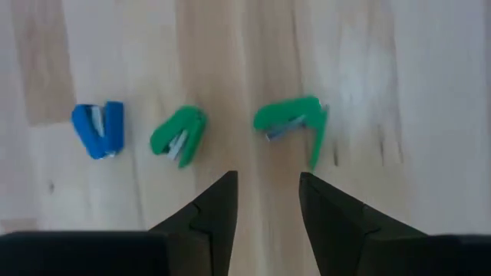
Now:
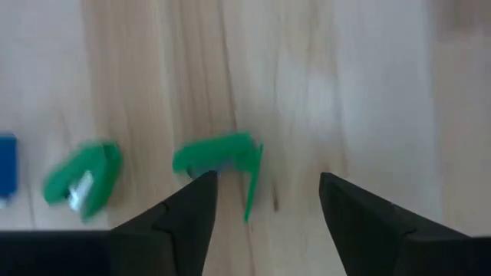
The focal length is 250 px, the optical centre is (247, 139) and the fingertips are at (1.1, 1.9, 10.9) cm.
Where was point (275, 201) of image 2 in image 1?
[335, 157]
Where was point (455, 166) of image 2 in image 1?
out of view
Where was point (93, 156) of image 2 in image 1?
[189, 118]
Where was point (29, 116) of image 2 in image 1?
[132, 87]
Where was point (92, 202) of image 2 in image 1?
[187, 153]
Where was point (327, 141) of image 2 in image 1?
[383, 106]
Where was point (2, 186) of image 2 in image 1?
[113, 140]
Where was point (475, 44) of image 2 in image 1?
out of view
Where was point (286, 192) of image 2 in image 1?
[345, 150]
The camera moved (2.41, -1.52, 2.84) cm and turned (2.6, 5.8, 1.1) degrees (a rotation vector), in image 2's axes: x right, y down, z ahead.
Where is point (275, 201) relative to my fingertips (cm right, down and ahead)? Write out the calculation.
In image 1: (335, 157)
Lens distortion: small
With the camera's turn undone = (335, 157) rotated by (-2.6, -5.8, -1.1) degrees = (308, 166)
Disparity in y = 166 − 201 = -35 px
Pixels from centre = 166 − 139 = 27 px
Depth = (focal length × move down − pixels from centre × move ahead) / disparity = (250 × (-1.52) − 27 × 2.84) / (-35) = (-380 − 76.68) / (-35) = -456.68 / (-35) = 13.0 cm
Right of the camera = (x − centre x) × depth / focal length = (275 − 247) × 13.0 / 250 = 1.5 cm
Down from the camera = (y − centre y) × depth / focal length = (201 − 139) × 13.0 / 250 = 3.2 cm
Offset = (right, down, depth) − fingertips = (1.5, 3.2, 13.0) − (1.1, 1.9, 10.9) = (0.4, 1.3, 2.1) cm
If I closed now, would that point be between the fingertips? no
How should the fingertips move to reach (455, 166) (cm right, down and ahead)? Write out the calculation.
In image 1: out of view, so can't triangulate
Depth by eye ≈ 12.0 cm
Right of the camera = (x − centre x) × depth / focal length = (455 − 247) × 12.0 / 250 = 10.0 cm
Down from the camera = (y − centre y) × depth / focal length = (166 − 139) × 12.0 / 250 = 1.3 cm
Offset = (right, down, depth) − fingertips = (10.0, 1.3, 12.0) − (1.1, 1.9, 10.9) = (8.9, -0.6, 1.1) cm
If I closed now, would that point be between the fingertips? no
